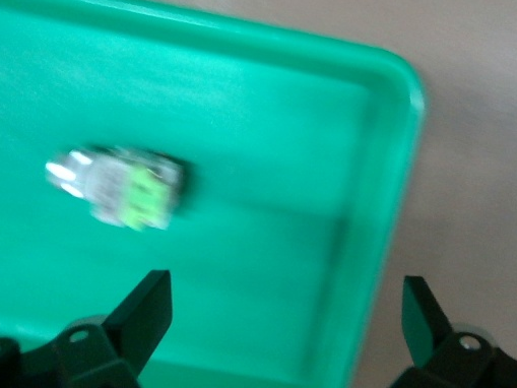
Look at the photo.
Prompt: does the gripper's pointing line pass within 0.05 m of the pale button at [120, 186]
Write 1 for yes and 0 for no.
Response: 0

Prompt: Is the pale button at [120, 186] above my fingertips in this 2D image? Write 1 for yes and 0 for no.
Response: 1.

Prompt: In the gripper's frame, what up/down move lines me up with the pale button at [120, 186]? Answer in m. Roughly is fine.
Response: You'd move 0.04 m up.

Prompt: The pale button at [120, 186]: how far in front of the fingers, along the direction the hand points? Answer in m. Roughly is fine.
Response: 0.05 m or so.

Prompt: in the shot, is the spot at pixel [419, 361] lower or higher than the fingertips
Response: In the shot, the spot at pixel [419, 361] appears lower than the fingertips.

